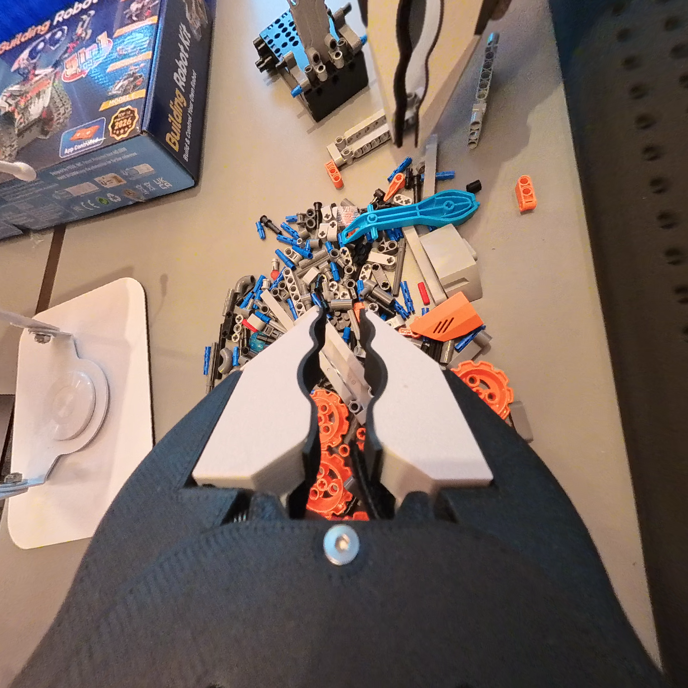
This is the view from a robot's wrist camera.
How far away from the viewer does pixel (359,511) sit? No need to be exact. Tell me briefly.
The scene depth at pixel (359,511) is 18 cm.
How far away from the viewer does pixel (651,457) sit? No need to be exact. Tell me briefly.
The scene depth at pixel (651,457) is 15 cm.
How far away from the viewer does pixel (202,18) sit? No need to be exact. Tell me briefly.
The scene depth at pixel (202,18) is 31 cm.
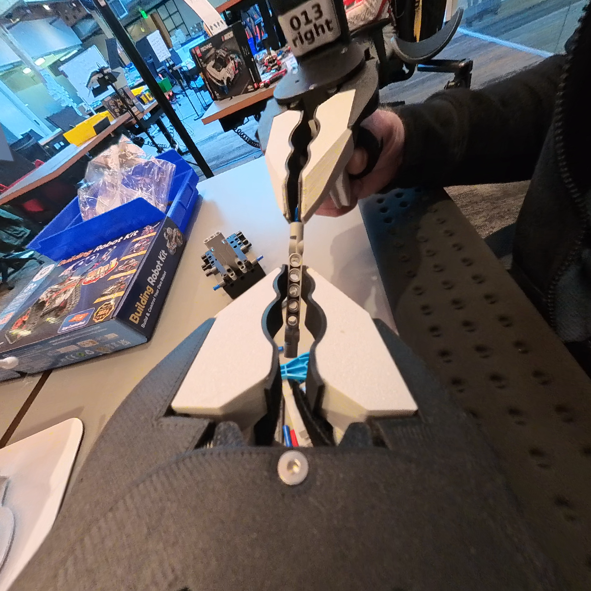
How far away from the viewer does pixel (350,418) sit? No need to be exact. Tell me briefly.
The scene depth at pixel (350,418) is 6 cm.
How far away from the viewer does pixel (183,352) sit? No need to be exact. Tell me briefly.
The scene depth at pixel (183,352) is 8 cm.
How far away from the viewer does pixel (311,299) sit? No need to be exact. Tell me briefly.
The scene depth at pixel (311,299) is 11 cm.
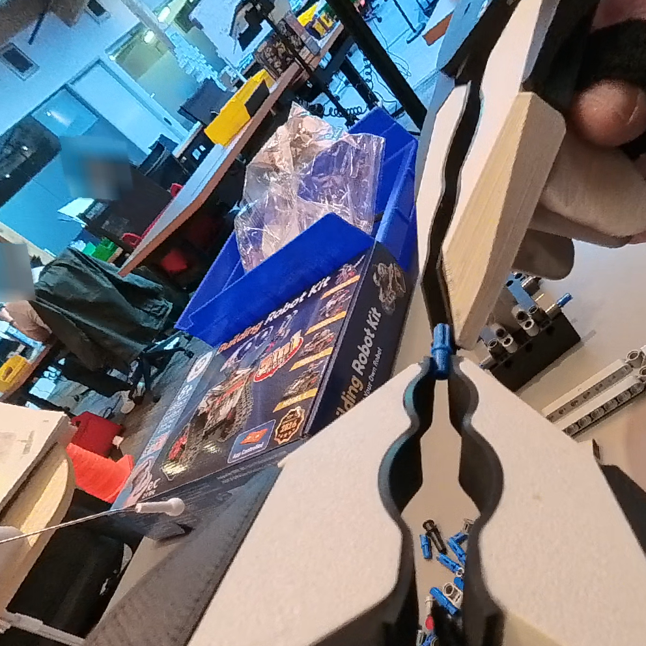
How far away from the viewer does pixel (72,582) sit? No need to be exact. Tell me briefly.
The scene depth at pixel (72,582) is 129 cm.
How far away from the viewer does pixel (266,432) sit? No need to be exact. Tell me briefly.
The scene depth at pixel (266,432) is 41 cm.
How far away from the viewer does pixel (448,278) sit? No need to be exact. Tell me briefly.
The scene depth at pixel (448,278) is 14 cm.
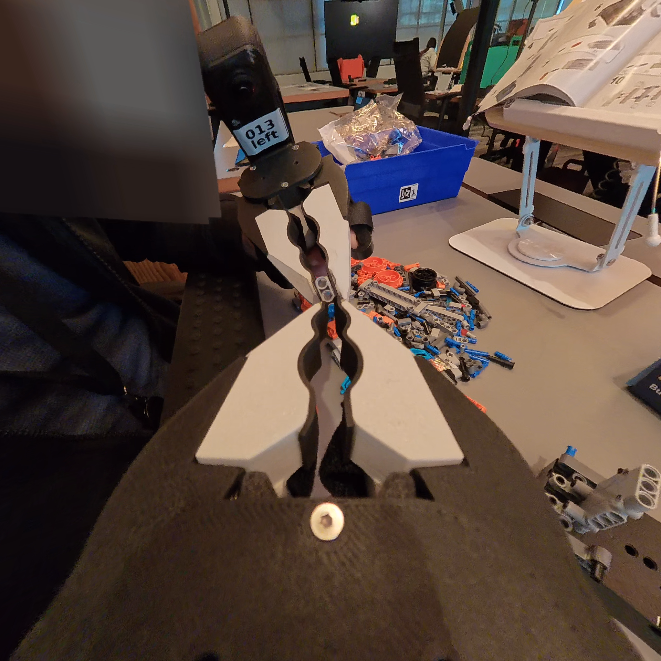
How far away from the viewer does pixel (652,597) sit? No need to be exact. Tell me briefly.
The scene depth at pixel (652,597) is 14 cm.
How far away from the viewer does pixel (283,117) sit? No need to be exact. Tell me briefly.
The scene depth at pixel (283,117) is 21 cm.
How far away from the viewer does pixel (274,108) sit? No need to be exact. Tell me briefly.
The scene depth at pixel (274,108) is 20 cm.
